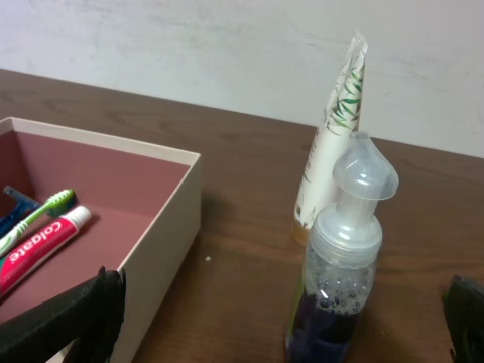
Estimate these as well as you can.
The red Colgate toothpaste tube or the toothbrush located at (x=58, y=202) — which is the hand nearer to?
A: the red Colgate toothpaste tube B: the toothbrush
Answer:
A: the red Colgate toothpaste tube
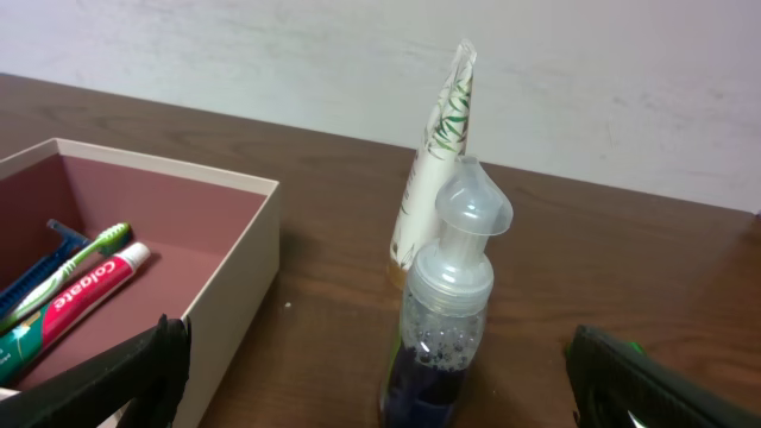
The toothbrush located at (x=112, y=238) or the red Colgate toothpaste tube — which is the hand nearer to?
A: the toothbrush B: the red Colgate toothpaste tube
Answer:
B: the red Colgate toothpaste tube
